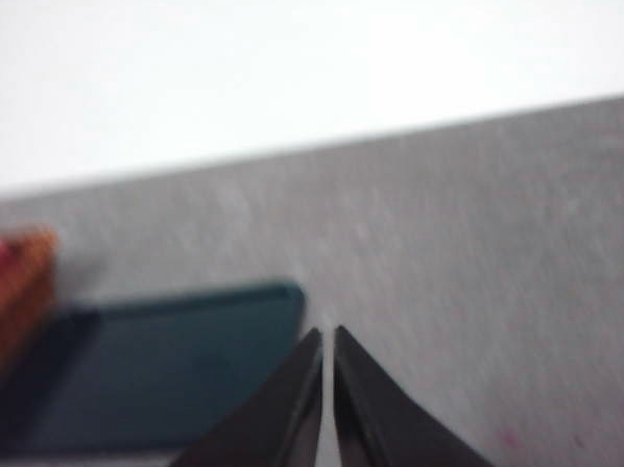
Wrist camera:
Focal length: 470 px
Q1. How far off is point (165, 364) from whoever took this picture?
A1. From where the picture was taken, point (165, 364) is about 39.1 centimetres away.

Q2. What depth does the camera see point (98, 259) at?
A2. Point (98, 259) lies at roughly 57.8 centimetres from the camera.

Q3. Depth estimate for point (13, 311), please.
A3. The z-distance from the camera to point (13, 311) is 44.4 centimetres.

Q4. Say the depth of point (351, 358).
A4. The range from the camera to point (351, 358) is 10.2 centimetres.

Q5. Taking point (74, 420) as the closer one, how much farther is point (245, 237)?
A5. Taking point (74, 420) as the reference, point (245, 237) is farther away by 18.8 centimetres.

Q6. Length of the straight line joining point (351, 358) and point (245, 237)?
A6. From point (351, 358) to point (245, 237) it is 45.5 centimetres.

